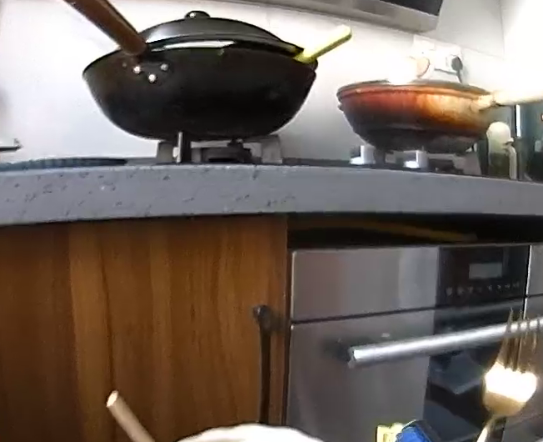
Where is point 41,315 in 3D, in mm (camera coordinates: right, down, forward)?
(-207, 83, 425)

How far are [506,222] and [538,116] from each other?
0.65 meters

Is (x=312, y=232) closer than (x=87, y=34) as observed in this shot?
Yes

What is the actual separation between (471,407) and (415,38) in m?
0.97

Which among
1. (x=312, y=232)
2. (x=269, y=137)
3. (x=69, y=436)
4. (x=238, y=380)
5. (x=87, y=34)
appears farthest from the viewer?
(x=87, y=34)

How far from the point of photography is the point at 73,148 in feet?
3.14

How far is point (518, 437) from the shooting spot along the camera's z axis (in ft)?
2.36

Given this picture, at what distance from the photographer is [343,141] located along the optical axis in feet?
3.94

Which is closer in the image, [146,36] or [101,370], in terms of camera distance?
[101,370]

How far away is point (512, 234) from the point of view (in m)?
0.72

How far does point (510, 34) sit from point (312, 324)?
1.30 meters

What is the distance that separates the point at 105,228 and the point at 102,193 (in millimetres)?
42

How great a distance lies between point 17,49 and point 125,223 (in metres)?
0.67

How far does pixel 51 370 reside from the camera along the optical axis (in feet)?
1.41

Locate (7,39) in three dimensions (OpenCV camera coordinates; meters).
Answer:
(-0.507, -0.381, 0.884)

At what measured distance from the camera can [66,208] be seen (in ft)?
1.33

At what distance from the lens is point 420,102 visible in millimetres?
854

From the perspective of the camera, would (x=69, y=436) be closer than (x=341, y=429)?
Yes

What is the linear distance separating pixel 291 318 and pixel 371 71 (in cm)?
87.2

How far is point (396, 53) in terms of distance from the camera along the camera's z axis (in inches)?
49.38

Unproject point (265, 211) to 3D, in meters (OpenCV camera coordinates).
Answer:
(-0.006, -0.009, 0.477)

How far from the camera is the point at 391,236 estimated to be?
23.87 inches

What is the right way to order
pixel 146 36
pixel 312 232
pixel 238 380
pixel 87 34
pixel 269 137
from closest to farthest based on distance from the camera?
pixel 238 380, pixel 312 232, pixel 146 36, pixel 269 137, pixel 87 34
